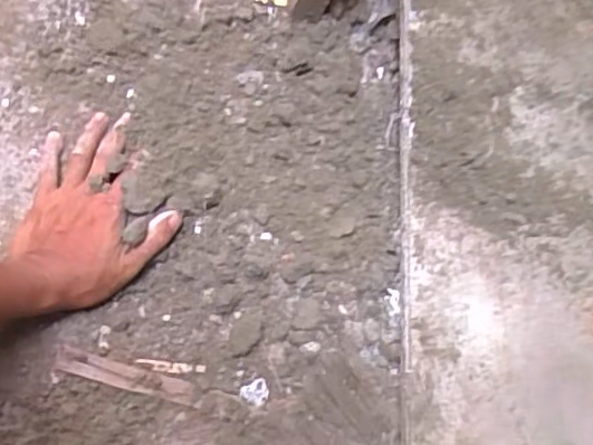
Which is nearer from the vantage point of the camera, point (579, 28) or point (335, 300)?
point (335, 300)

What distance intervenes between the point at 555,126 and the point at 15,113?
50.4 centimetres

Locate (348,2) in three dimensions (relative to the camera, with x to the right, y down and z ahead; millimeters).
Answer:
(56, -235, 727)

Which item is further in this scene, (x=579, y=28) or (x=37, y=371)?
(x=579, y=28)

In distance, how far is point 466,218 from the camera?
582 millimetres

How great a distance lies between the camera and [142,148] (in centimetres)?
62.6

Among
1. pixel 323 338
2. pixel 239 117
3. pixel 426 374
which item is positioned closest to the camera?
pixel 426 374

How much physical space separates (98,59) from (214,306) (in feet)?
0.899

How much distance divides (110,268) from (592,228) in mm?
410

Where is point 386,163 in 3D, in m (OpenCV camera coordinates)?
(0.087, -0.056, 0.655)

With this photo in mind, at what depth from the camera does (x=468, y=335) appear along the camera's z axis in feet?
1.796

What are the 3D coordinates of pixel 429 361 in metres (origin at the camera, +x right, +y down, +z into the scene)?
(0.104, 0.108, 0.538)

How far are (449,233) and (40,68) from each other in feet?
1.392

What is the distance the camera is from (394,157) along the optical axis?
2.158ft

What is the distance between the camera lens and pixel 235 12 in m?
0.718

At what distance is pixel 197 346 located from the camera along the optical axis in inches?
23.11

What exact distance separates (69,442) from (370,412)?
0.795 ft

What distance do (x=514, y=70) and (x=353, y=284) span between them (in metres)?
0.252

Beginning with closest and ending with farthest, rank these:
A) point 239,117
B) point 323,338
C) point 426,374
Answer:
point 426,374 < point 323,338 < point 239,117

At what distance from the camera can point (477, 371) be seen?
53.8cm

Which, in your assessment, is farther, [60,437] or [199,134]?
[199,134]

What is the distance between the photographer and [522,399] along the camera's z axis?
0.532 metres

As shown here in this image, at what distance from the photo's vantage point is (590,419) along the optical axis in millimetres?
525
